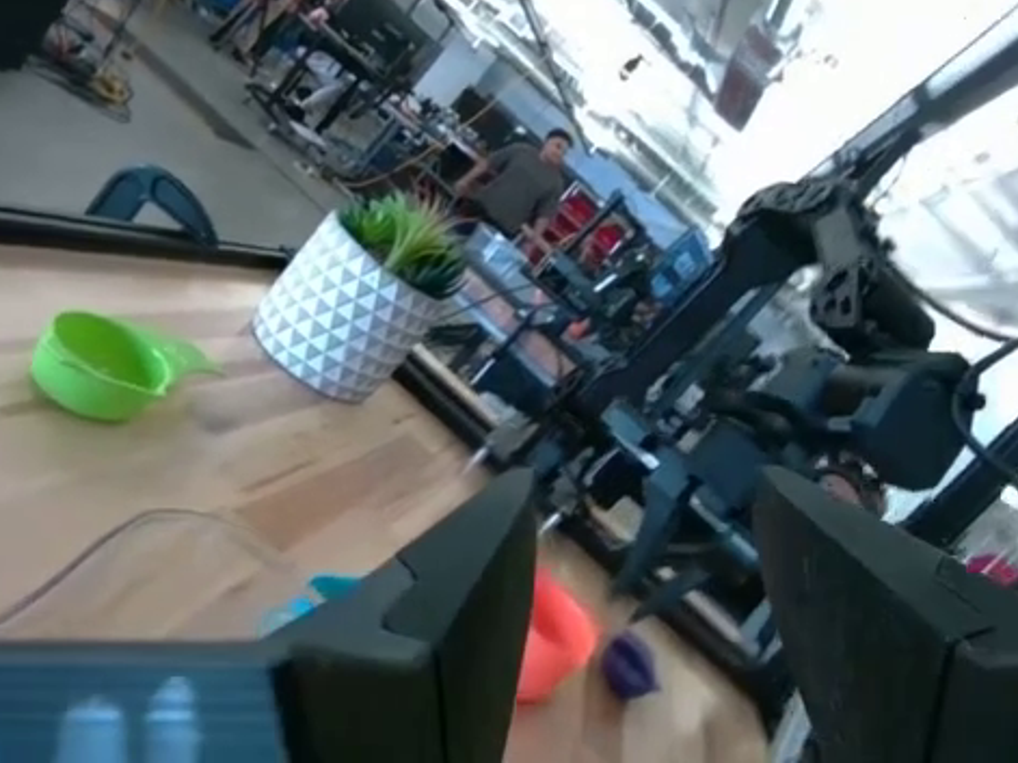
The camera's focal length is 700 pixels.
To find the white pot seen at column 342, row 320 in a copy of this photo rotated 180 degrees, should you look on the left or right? right
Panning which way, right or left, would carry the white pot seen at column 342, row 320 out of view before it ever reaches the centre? right
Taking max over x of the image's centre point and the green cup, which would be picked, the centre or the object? the centre
